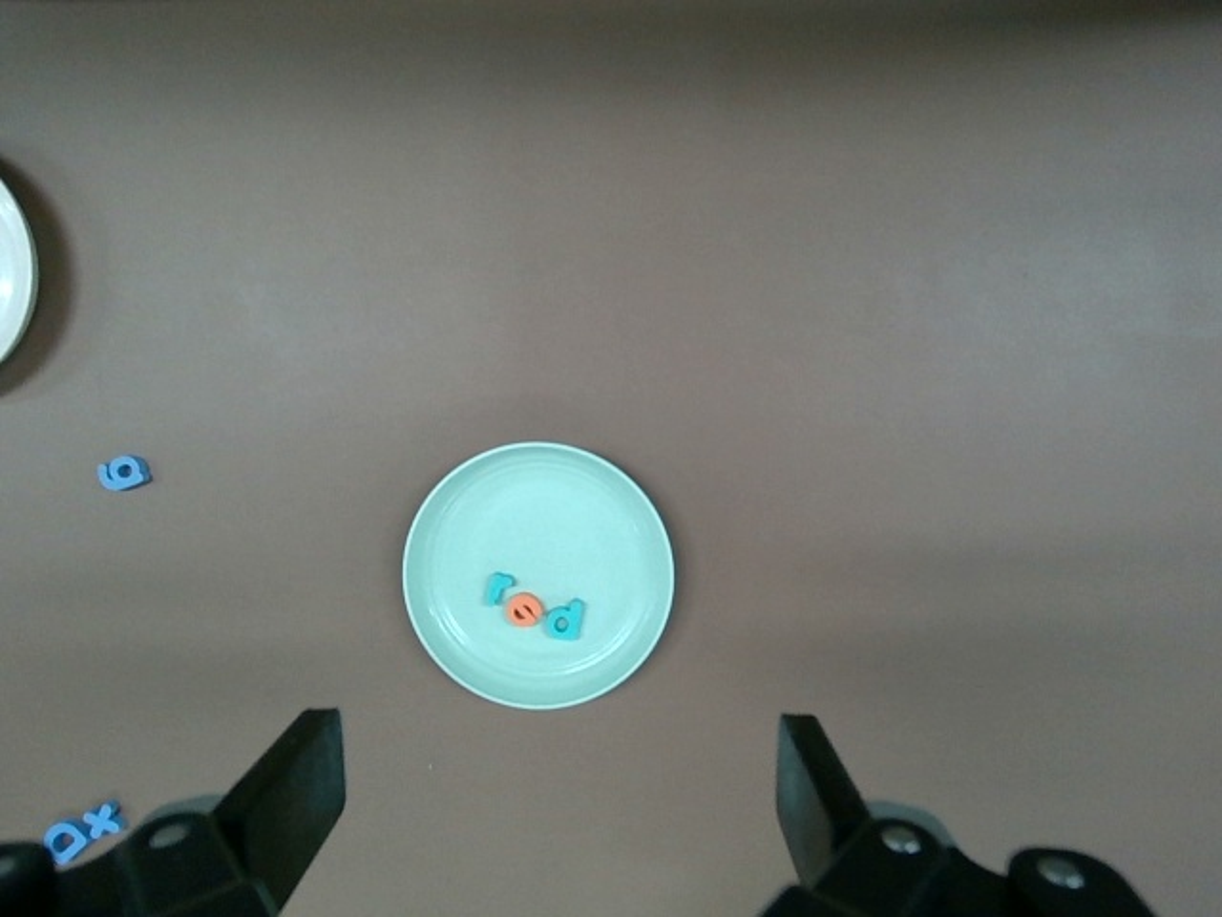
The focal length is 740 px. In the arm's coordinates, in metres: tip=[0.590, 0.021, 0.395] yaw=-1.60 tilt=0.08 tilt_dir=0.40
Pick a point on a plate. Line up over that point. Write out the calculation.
Plate: at (545, 514)
Going straight down, the gripper lands at: (613, 516)
Offset right in the picture ≈ -0.052 m
Offset up in the picture ≈ 0.001 m
Picture right, in the arm's axes = (cos(yaw), sin(yaw)) = (cos(-1.60), sin(-1.60)) = (-0.029, -1.000)
Picture up, in the arm's axes = (-sin(yaw), cos(yaw)) = (1.000, -0.029)
Move = offset right × picture right + offset up × picture up = -0.052 × (-0.029, -1.000) + 0.001 × (1.000, -0.029) = (0.003, 0.052) m
Target = tip + move = (0.590, 0.021) + (0.003, 0.052) = (0.593, 0.073) m
Distance to move = √(0.003² + 0.052²) = 0.052 m
Lined up to begin with (within 0.02 m)? 0.052 ≥ 0.02, so no
